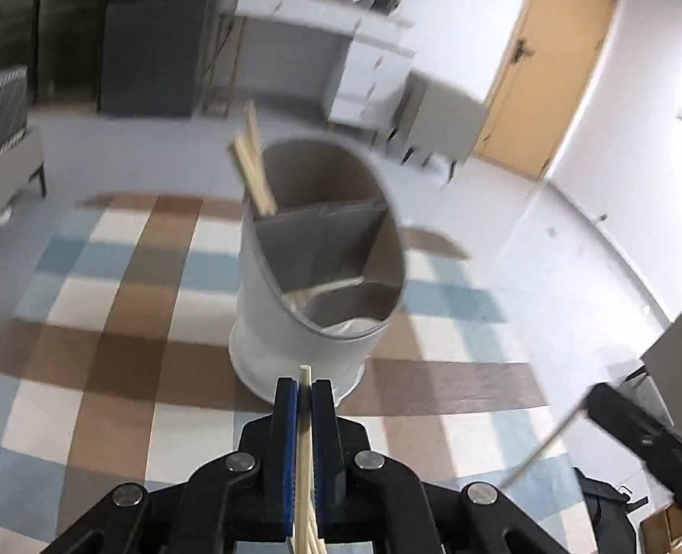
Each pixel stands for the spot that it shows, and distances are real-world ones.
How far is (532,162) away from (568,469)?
3005mm

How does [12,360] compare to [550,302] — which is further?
[550,302]

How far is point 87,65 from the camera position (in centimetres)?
124.4

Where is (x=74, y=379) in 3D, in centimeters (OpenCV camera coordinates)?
(-21.6, 8.1, 22.8)

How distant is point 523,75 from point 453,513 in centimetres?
292.5

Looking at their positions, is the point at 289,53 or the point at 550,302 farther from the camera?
the point at 289,53

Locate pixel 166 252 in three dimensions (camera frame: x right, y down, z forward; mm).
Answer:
(-192, -30, 368)

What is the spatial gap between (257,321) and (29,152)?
3.373 feet

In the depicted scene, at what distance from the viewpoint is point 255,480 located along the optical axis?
6.9 cm

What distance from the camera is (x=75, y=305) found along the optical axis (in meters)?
0.278

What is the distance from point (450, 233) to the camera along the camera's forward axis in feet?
4.608

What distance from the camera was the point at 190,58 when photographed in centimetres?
133.1

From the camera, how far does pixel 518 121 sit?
2402 millimetres

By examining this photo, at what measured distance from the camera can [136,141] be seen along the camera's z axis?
1.270 m

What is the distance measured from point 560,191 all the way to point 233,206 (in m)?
3.109

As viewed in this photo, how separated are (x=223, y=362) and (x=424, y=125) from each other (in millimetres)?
1685

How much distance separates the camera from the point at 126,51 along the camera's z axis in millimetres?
1198

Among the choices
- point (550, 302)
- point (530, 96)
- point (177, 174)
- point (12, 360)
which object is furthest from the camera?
point (530, 96)

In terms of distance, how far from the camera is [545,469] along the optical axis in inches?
11.88

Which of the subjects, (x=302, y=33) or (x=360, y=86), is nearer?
(x=360, y=86)

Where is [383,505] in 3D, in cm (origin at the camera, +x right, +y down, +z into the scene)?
(1.0, 4.5, 6.1)

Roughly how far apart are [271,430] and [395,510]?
0.041 metres

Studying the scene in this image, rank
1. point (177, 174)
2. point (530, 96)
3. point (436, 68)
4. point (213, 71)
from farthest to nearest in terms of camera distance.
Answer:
point (530, 96)
point (436, 68)
point (213, 71)
point (177, 174)
